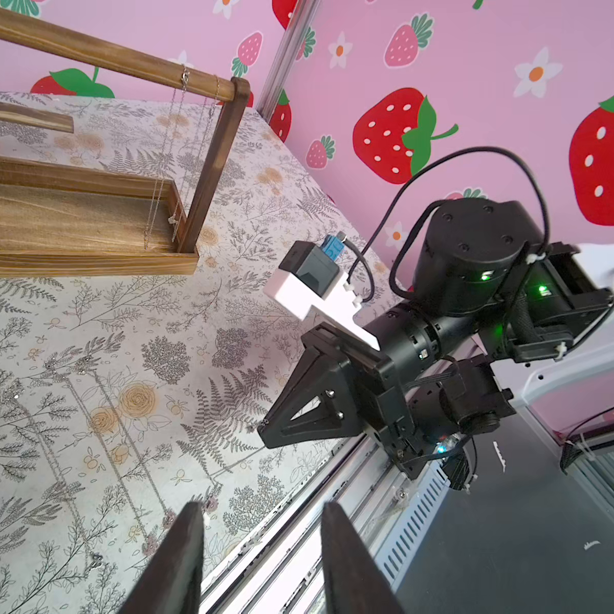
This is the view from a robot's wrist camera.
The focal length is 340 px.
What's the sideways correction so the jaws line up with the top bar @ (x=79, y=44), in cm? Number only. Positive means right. -14.7
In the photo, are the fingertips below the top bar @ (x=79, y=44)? yes
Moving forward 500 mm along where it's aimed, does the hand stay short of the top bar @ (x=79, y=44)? no
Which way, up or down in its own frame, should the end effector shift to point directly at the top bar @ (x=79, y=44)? up
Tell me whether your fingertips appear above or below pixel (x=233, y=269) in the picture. below
